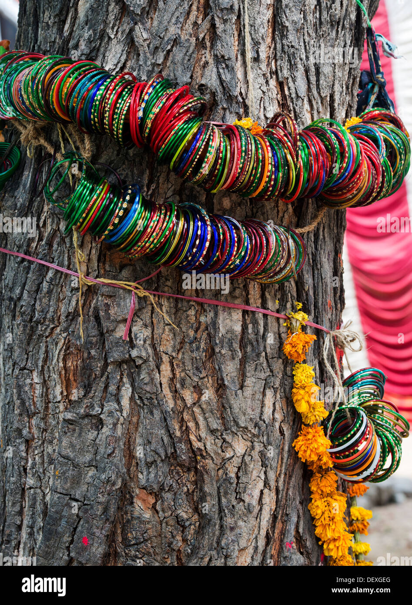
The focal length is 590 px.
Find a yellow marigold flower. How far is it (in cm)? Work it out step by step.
Pixel: (311, 443)
Endpoints: (303, 462), (319, 426)
Size in the image = √((319 − 303)² + (462 − 426)²) = 39 px
True size ≈ 3.6 cm
Depth = focal length × true size / size in the image = 590 × 3.6 / 39 = 54.5 cm
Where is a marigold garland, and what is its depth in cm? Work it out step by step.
Pixel: (316, 448)
Endpoints: (296, 304), (337, 564)
Size in the image = √((337 − 296)² + (564 − 304)²) = 263 px
True size ≈ 25.3 cm
Depth = focal length × true size / size in the image = 590 × 25.3 / 263 = 56.8 cm
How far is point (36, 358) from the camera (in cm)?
55.0
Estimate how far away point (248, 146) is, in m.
0.495
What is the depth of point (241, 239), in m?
0.508
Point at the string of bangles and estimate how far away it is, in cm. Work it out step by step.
Pixel: (170, 228)
Endpoints: (36, 181), (299, 268)
Size in the image = √((299 − 36)² + (268 − 181)²) = 277 px
True size ≈ 23.8 cm
Depth = focal length × true size / size in the image = 590 × 23.8 / 277 = 50.7 cm
